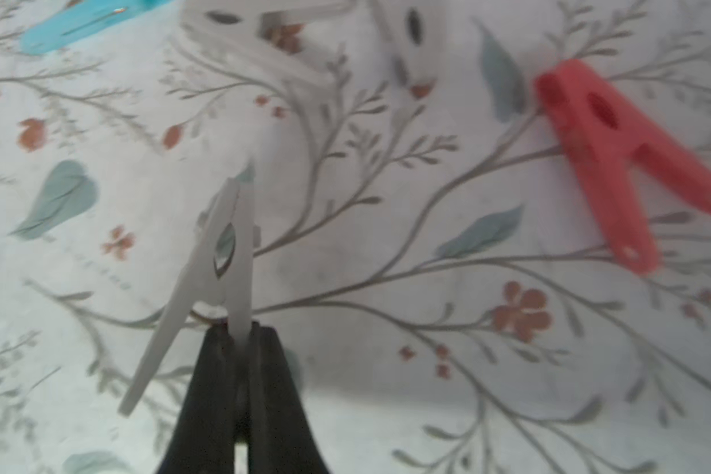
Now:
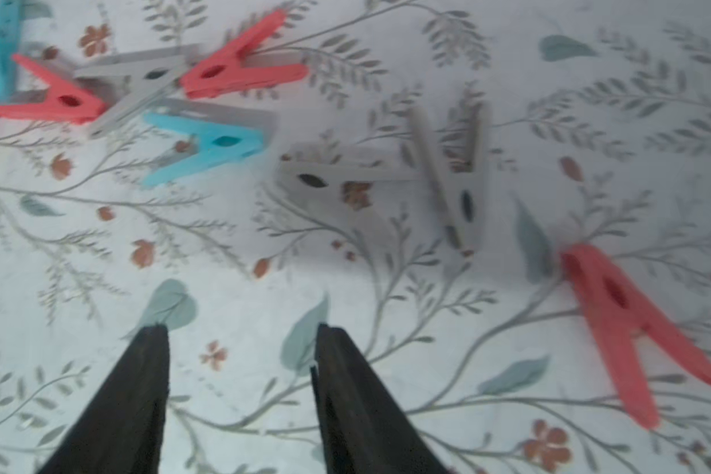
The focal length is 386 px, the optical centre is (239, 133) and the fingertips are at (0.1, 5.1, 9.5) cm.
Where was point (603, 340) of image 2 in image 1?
[588, 177]
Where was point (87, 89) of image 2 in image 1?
out of view
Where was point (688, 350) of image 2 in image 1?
[698, 172]
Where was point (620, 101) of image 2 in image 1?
out of view
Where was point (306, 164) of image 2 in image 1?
out of view
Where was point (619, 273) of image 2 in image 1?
[608, 88]
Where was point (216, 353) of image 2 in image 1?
[121, 240]
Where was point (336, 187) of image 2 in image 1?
[252, 22]
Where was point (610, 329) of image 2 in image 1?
[598, 158]
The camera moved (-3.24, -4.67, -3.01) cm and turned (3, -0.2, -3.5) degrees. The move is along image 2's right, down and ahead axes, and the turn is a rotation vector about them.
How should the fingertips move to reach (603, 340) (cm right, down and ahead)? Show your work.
In image 1: (588, 177)
Lens distortion: small, but non-square pixels can throw off triangulation
Depth ≈ 14.0 cm
Right of the camera ≈ 13.3 cm
Down from the camera ≈ 7.0 cm
From the fingertips = (right, down, depth) - fingertips = (13.3, 7.0, 14.0) - (0.1, 5.1, 9.5) = (13.2, 1.9, 4.5) cm
Would the fingertips close on that exact spot? no
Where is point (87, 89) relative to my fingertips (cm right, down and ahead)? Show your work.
In image 1: out of view, so can't triangulate
Depth ≈ 18.2 cm
Right of the camera = (x - centre x) · depth / focal length = (87 - 239) · 18.2 / 386 = -7.2 cm
Down from the camera = (y - centre y) · depth / focal length = (89 - 133) · 18.2 / 386 = -2.1 cm
From the fingertips = (right, down, depth) - fingertips = (-7.2, -2.1, 18.2) - (0.1, 5.1, 9.5) = (-7.3, -7.2, 8.7) cm
Would the fingertips close on that exact spot? no
